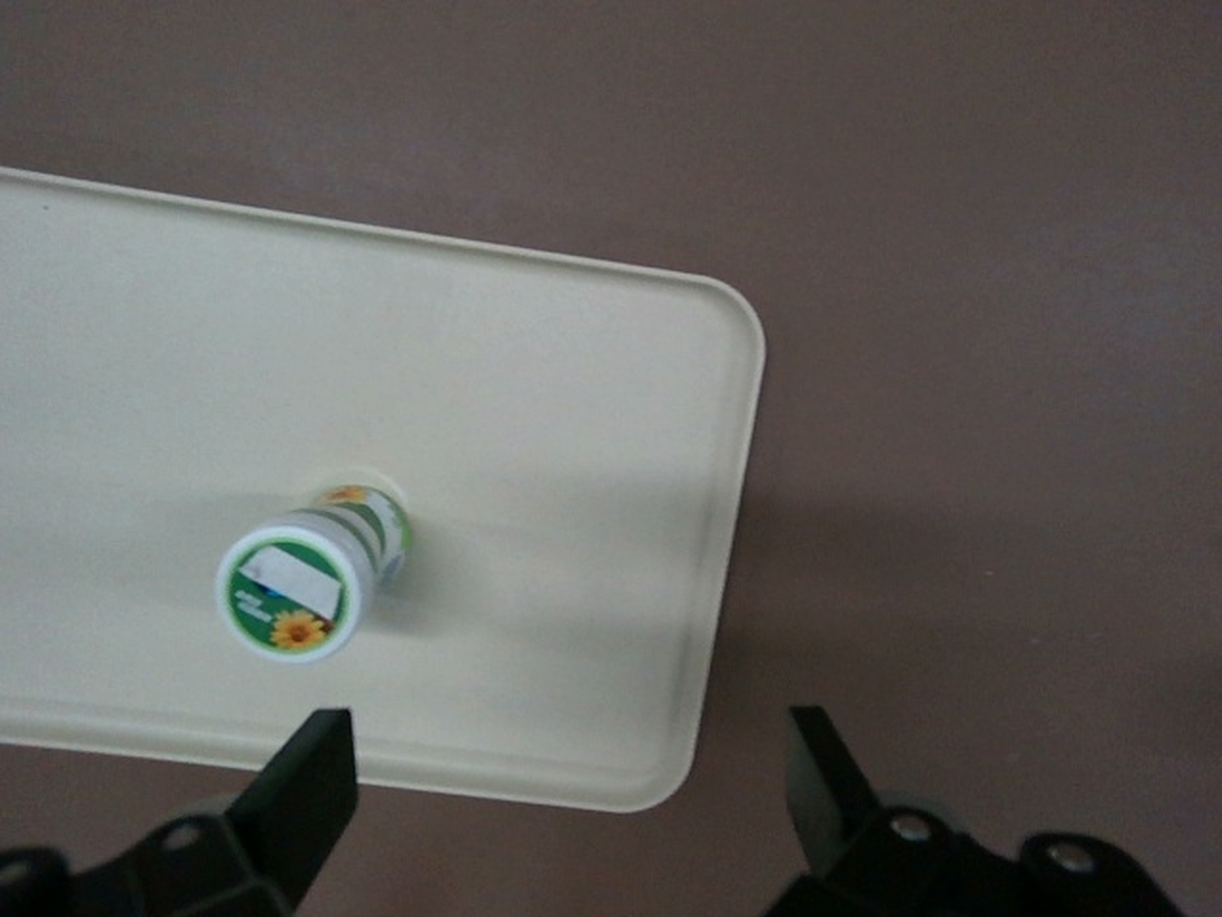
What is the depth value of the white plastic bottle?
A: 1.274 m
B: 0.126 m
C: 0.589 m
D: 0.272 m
D
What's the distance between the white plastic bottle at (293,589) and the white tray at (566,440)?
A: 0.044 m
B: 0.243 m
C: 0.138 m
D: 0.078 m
C
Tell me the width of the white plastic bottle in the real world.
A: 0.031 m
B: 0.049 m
B
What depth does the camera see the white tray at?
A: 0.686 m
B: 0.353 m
B
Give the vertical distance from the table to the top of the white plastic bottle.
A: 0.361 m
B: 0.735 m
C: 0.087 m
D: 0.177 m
C
